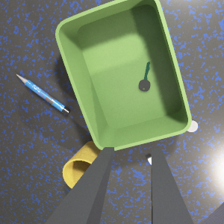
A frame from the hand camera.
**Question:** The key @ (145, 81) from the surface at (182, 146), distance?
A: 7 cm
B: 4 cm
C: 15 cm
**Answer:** C

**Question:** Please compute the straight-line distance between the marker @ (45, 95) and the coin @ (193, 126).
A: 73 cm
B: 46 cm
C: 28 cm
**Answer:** C

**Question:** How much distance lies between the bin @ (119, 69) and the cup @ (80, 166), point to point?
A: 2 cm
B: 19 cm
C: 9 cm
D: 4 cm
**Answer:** B

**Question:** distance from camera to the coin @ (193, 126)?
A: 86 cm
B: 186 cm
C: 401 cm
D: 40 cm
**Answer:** D

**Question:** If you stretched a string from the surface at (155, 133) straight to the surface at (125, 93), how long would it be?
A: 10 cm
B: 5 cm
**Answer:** A

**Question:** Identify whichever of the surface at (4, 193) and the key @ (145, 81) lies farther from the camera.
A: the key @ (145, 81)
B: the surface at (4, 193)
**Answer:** B

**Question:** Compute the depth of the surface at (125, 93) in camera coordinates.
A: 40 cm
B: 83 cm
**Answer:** A

